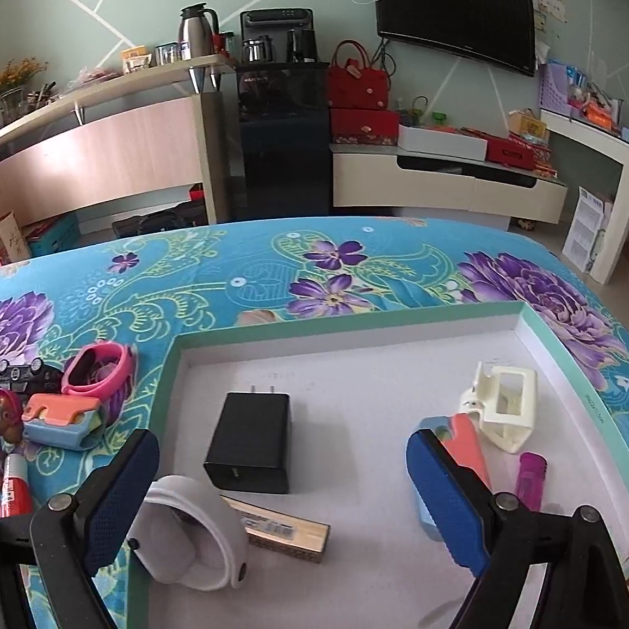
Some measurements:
Is the tray at x=362, y=378 closer to the camera than the purple lighter? Answer closer if so, farther if not. farther
Starting from the tray at x=362, y=378, which way in the image do you go to reach the purple lighter: up or down? down
Quick check: is the black adapter narrow enough for fingers that open to 20 mm? Answer yes or no. no
The purple lighter is the destination. Which way should the black adapter be pushed: left or right? right
